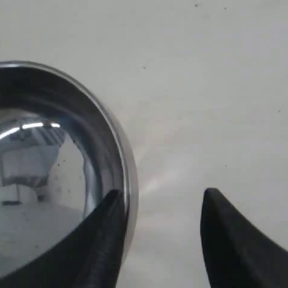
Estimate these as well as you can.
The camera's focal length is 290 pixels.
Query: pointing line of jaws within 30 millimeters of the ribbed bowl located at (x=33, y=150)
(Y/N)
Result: N
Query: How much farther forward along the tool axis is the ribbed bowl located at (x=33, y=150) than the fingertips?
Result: 55 millimeters forward.
